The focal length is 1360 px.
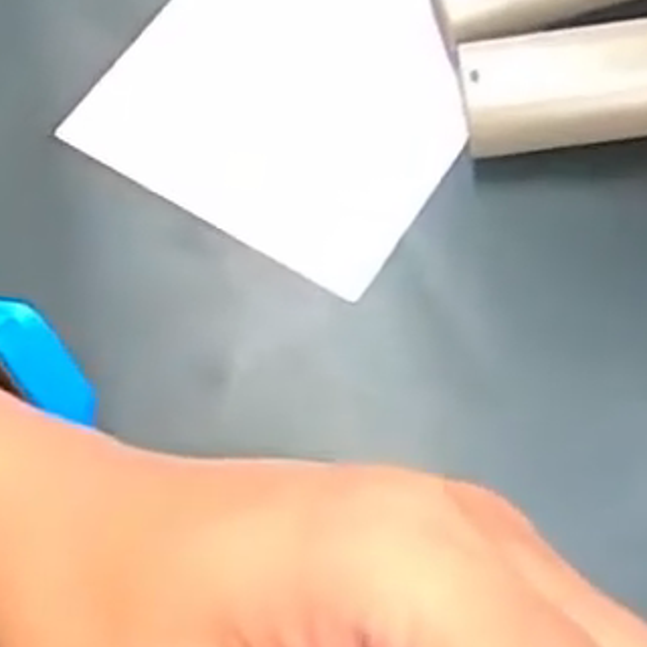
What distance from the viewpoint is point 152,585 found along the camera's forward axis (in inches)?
7.82

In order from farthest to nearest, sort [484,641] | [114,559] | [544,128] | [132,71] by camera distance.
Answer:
[132,71] > [544,128] > [114,559] > [484,641]

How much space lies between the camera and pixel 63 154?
0.386 m

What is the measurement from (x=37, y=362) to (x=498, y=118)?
154mm

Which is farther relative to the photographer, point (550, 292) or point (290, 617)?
point (550, 292)

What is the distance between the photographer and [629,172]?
0.371m

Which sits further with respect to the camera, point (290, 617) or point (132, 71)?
point (132, 71)

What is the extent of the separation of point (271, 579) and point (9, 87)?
245 mm

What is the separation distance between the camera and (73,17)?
40.7cm

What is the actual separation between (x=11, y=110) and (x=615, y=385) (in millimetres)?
187

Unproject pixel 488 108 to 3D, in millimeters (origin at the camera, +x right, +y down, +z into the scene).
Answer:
(45, -59, 366)

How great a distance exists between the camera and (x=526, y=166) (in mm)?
374

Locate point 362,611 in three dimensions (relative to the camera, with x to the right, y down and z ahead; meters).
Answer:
(0.005, 0.037, 0.182)

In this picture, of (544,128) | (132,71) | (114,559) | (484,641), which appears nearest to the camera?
(484,641)

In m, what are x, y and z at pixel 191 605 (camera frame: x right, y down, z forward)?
(-0.018, 0.038, 0.193)

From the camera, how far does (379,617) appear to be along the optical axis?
18.1 cm

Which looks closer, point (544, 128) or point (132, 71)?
point (544, 128)

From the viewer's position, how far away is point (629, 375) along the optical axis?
368 mm

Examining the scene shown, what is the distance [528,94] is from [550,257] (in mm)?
46

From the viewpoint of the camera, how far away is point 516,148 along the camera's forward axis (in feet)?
1.224

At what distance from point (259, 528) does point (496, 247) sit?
0.645ft

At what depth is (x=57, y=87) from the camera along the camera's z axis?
39.5cm
